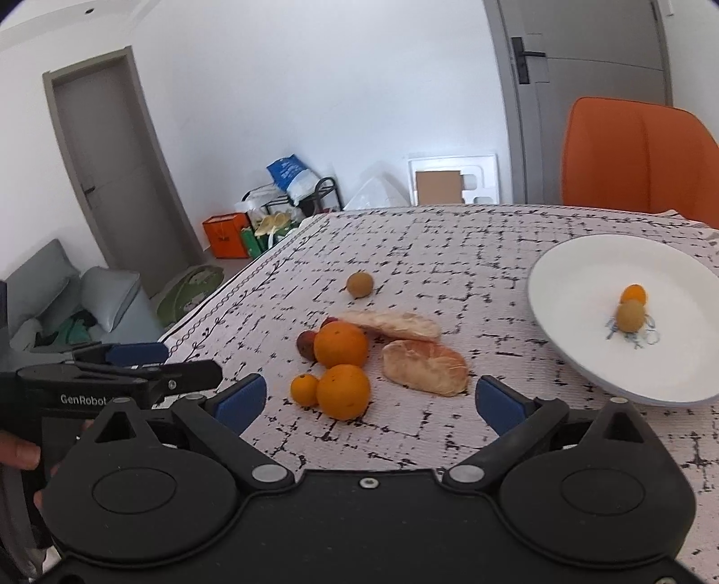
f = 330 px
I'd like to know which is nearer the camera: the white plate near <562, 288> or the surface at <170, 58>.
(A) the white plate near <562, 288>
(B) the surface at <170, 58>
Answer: A
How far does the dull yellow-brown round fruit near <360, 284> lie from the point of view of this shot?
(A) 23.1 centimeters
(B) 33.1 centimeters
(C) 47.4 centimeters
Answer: B
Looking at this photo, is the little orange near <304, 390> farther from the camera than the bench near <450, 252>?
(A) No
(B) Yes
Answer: A
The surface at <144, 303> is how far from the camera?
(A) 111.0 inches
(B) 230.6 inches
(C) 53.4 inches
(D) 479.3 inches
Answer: C
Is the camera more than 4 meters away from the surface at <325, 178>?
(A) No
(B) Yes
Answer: A
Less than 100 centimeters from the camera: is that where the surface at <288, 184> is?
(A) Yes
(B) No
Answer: B
